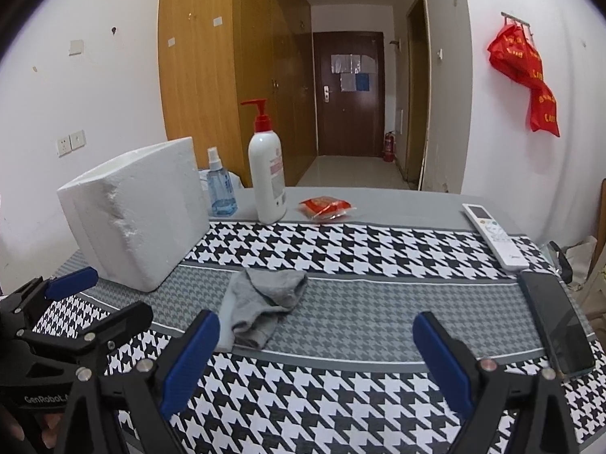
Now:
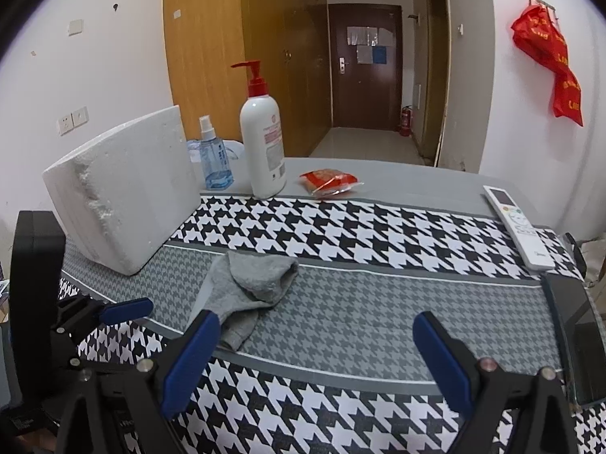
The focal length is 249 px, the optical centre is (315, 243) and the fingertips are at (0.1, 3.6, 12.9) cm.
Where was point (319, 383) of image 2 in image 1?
[336, 369]
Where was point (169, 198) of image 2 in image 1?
[184, 222]
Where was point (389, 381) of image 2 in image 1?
[394, 363]
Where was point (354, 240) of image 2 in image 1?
[352, 256]
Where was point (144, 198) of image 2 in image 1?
[163, 221]
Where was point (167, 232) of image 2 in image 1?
[182, 253]
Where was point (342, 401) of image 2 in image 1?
[356, 381]
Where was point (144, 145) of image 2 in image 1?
[163, 172]
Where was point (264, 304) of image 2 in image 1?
[283, 309]
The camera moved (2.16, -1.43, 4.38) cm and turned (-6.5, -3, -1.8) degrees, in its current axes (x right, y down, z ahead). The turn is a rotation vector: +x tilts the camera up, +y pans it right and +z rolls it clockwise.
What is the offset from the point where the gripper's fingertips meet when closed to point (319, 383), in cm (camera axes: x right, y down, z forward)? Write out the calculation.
Match in image 1: (336, 369)
Lens distortion: too large to triangulate
Estimated depth ≈ 15.4 cm
Right of the camera ≈ 0.3 cm
Down from the camera ≈ 9.8 cm
From the fingertips = (right, down, depth) - fingertips = (0.3, 9.8, 15.4) - (0.1, 3.6, 12.9) = (0.2, 6.2, 2.5) cm
Is that point where the fingertips would close? no
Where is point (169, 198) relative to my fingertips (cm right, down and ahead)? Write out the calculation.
Match in image 1: (184, 222)
Lens distortion: too large to triangulate
Estimated depth ≈ 28.6 cm
Right of the camera ≈ -19.4 cm
Down from the camera ≈ -6.0 cm
From the fingertips = (right, down, depth) - fingertips = (-19.4, -6.0, 28.6) - (0.1, 3.6, 12.9) = (-19.5, -9.6, 15.7) cm
Is that point where the fingertips would close? no
